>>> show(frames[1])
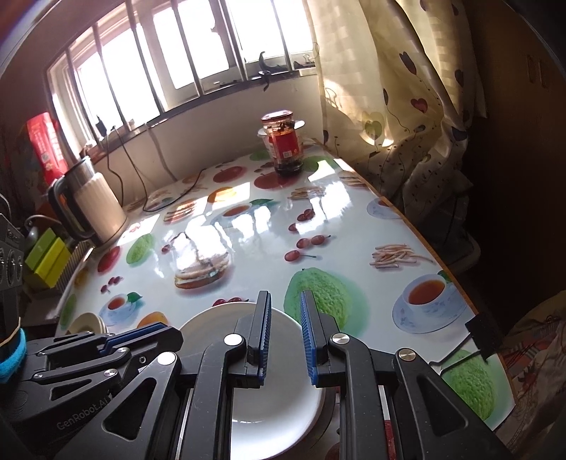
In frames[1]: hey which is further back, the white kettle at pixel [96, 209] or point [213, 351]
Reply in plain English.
The farther one is the white kettle at pixel [96, 209].
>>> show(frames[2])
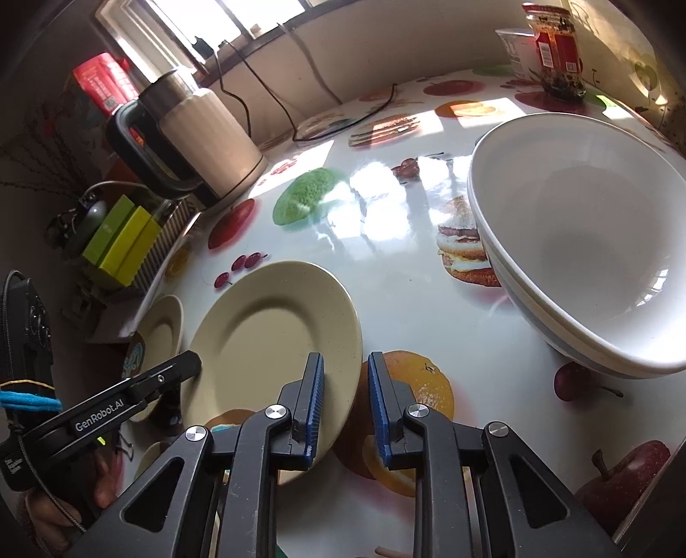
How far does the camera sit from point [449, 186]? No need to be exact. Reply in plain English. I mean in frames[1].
21 inches from the camera.
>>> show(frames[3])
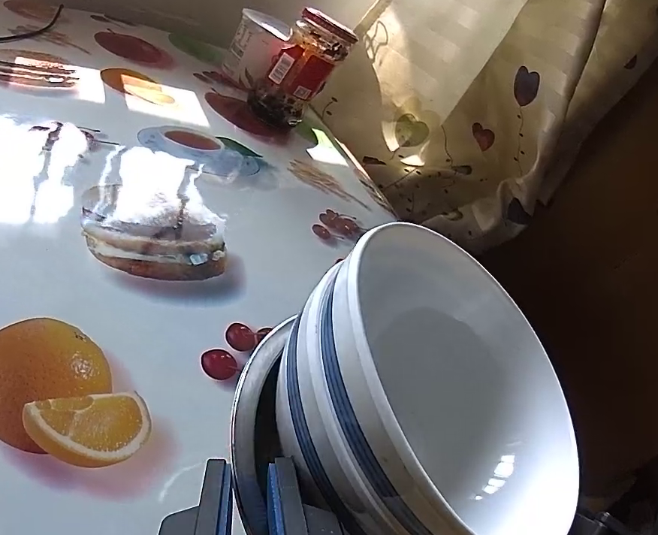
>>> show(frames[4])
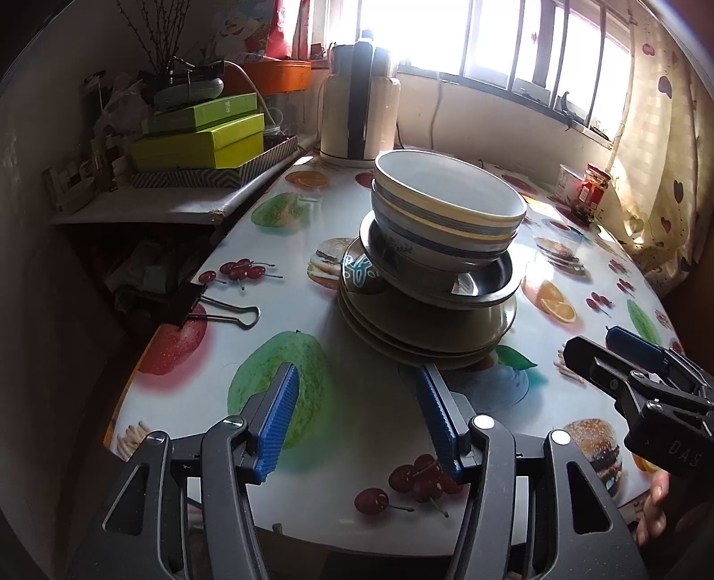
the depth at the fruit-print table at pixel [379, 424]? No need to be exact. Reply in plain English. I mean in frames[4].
It's roughly 6 inches from the lens.
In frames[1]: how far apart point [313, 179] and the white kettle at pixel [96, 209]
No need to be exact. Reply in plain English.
Roughly 21 inches in a straight line.
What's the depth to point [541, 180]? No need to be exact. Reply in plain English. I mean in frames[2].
Maybe 3 inches.
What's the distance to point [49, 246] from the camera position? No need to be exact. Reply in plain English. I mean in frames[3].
8 inches or so.
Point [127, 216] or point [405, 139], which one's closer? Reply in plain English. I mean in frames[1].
The closer one is point [405, 139].
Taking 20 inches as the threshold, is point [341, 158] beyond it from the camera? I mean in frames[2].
no
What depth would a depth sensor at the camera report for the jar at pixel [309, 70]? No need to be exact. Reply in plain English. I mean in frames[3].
The depth is 18 inches.
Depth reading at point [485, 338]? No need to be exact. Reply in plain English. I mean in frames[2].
Approximately 4 inches.
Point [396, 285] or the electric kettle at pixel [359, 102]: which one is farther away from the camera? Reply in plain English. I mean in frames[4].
The electric kettle at pixel [359, 102] is further away.
